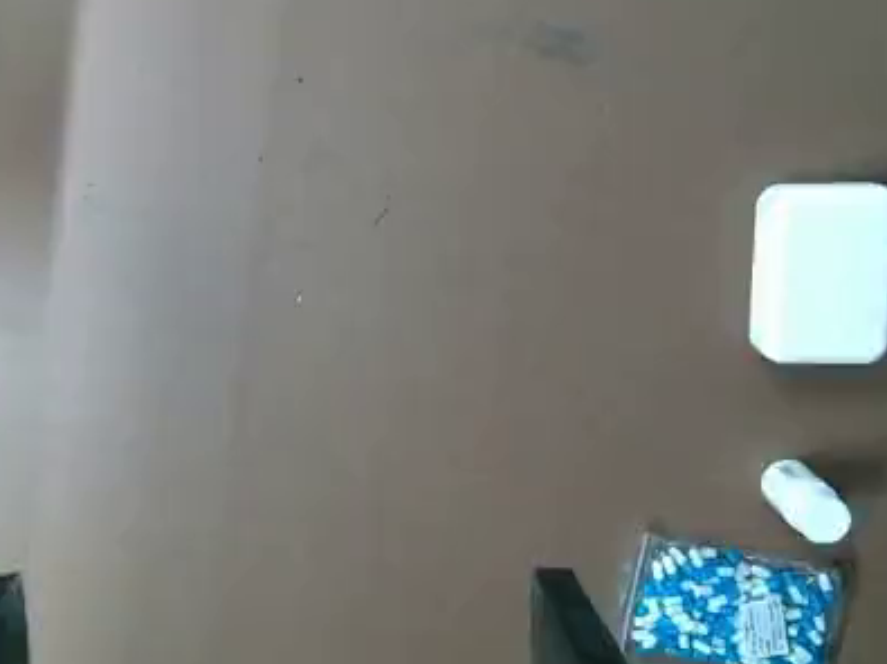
The longest visible dimension of the white vial at (791, 485) is 6.0cm.
The estimated width of the white vial at (791, 485) is 3.3cm.
From the lens, the small white box at (827, 236) is about 50.8cm away.
The distance from the camera to the white vial at (791, 485) is 54.1cm.
